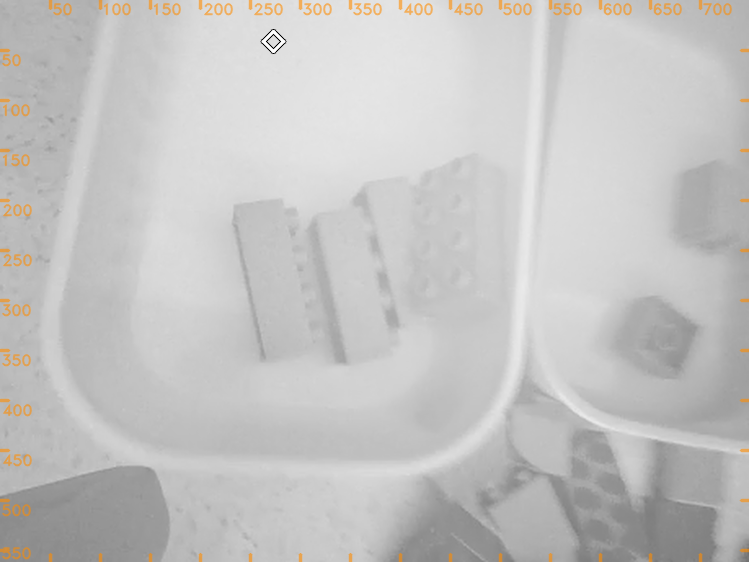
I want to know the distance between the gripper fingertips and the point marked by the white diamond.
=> 260 millimeters
